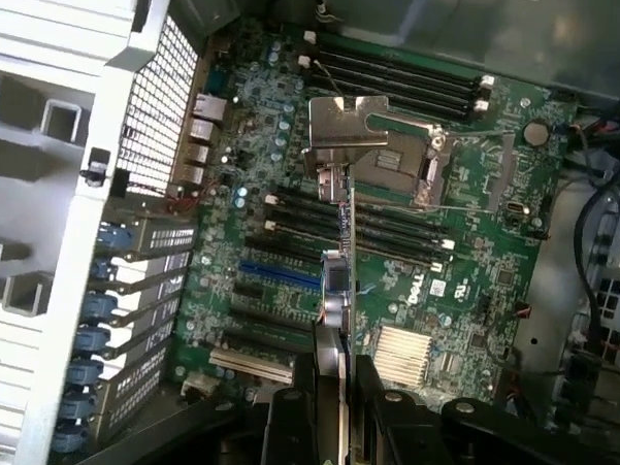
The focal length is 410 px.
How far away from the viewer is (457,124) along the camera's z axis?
0.340 meters

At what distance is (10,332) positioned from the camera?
36.8 centimetres

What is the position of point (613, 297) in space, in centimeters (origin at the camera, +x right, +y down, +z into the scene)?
(24.5, 5.3, 32.7)

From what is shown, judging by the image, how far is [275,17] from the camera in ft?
1.089

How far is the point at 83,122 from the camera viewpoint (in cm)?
32.8

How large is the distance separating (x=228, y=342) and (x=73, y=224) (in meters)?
0.184

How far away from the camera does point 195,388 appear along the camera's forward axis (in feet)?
1.024

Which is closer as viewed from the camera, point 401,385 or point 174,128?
point 174,128

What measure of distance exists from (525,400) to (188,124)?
1.178 ft

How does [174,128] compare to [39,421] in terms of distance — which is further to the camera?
[174,128]

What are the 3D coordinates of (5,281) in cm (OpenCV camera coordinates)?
(-27.3, 4.4, 35.5)

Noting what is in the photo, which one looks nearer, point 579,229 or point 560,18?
point 560,18

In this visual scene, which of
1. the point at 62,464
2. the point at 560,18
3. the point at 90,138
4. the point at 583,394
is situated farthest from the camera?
the point at 583,394

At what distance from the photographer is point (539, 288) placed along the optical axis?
35.2cm

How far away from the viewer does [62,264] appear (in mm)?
196

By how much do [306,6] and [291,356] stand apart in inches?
11.03

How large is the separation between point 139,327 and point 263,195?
143 mm

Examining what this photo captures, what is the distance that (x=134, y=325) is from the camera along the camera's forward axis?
0.858 ft

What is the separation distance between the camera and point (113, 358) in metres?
0.242

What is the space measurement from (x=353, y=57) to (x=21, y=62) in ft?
0.998

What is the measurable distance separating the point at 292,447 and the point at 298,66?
1.036 feet

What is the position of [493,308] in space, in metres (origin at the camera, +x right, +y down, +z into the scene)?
(0.154, 0.064, 0.341)

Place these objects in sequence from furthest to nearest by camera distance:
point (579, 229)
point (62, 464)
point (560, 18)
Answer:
point (579, 229) → point (560, 18) → point (62, 464)
